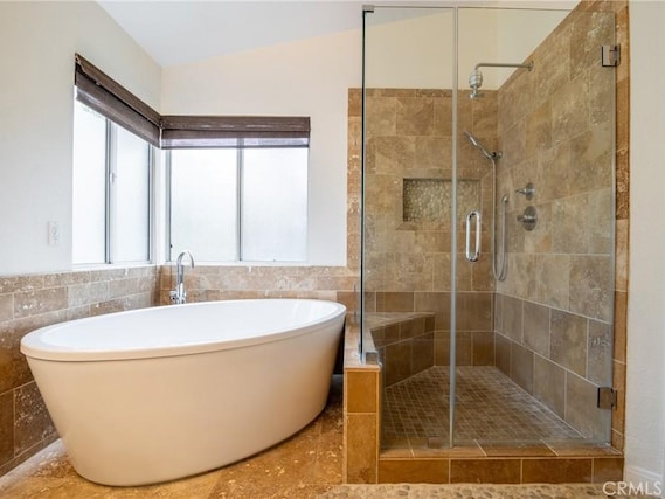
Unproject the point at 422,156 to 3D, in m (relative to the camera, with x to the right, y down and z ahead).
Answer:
(0.67, -0.69, 2.30)

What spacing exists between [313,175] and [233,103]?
864 mm

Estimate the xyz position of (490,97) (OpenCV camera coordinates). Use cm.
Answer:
(108, -103, 210)

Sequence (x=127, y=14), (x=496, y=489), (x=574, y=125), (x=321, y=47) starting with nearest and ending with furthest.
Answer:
1. (x=496, y=489)
2. (x=574, y=125)
3. (x=127, y=14)
4. (x=321, y=47)

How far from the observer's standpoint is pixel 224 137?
102 inches

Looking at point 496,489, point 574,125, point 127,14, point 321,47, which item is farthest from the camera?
point 321,47

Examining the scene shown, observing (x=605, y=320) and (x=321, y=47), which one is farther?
(x=321, y=47)

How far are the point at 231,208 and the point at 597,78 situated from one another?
8.25 ft

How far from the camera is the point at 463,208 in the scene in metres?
2.05

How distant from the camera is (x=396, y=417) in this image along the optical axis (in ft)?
5.27

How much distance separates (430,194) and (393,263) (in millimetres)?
570

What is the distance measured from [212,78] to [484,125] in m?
2.12

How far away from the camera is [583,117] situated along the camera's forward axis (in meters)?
1.55

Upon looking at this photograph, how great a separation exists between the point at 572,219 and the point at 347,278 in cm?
151

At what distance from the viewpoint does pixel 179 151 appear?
2731 millimetres

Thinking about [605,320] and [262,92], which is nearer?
[605,320]

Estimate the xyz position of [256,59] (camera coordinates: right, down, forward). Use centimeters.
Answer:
(-60, -152, 257)

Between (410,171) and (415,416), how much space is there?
1.61 metres

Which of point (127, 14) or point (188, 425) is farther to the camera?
point (127, 14)

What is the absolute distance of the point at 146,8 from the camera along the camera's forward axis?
2.07 metres

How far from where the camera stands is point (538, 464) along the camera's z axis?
4.29 ft

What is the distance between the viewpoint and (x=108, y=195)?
2265mm

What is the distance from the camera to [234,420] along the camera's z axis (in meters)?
1.41
